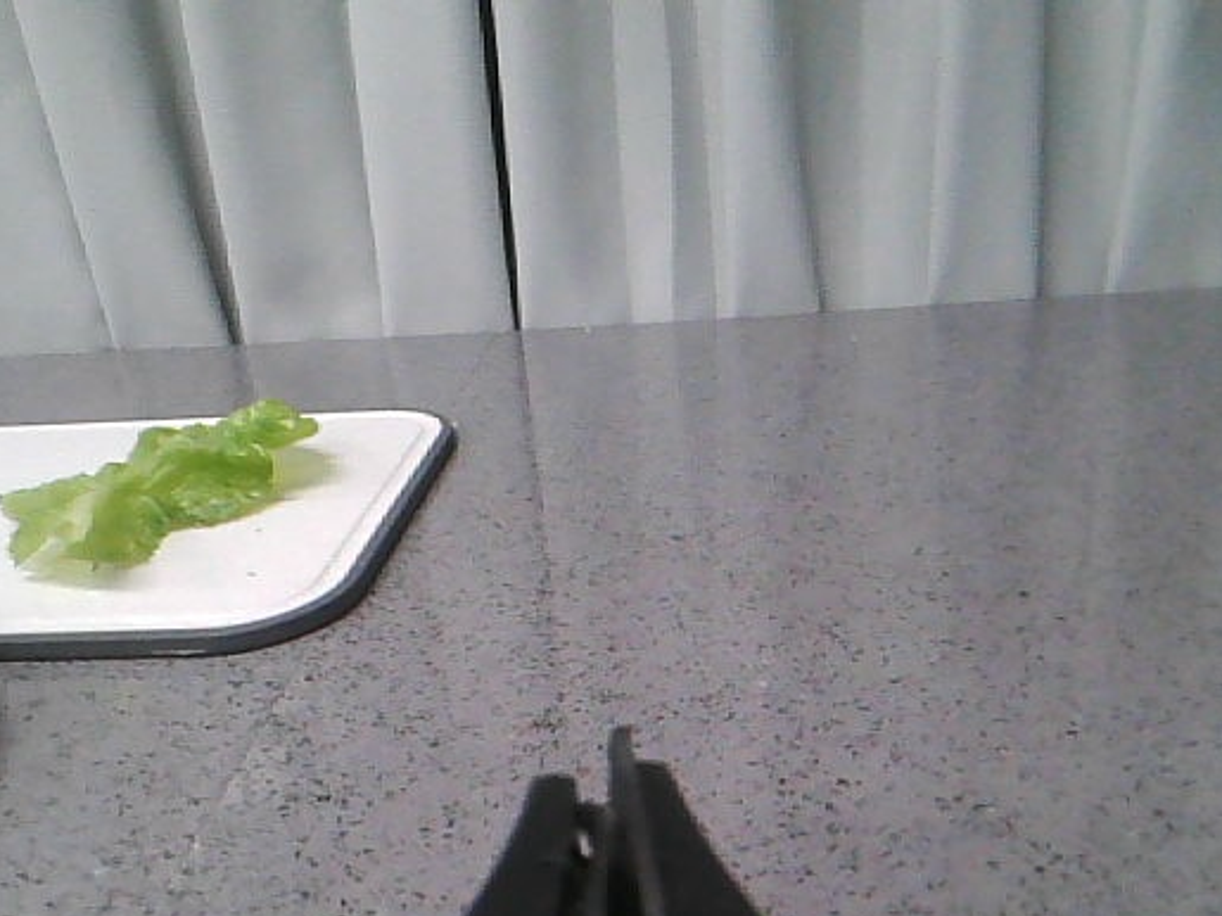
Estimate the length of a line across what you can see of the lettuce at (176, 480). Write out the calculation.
Physical span ≈ 13.4 cm
Endpoints: (10, 556), (311, 420)
Apparent span = √((311 − 10)² + (556 − 420)²) = 330 px
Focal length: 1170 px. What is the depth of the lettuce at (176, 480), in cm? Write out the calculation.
Depth = focal length × physical span ÷ apparent span = 1170 × 13.4 ÷ 330 = 47.5 cm
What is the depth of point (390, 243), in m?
0.77
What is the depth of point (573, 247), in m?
0.76
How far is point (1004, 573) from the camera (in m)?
0.40
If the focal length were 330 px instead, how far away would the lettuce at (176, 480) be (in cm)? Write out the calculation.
Depth = focal length × physical span ÷ apparent span = 330 × 13.4 ÷ 330 = 13.4 cm
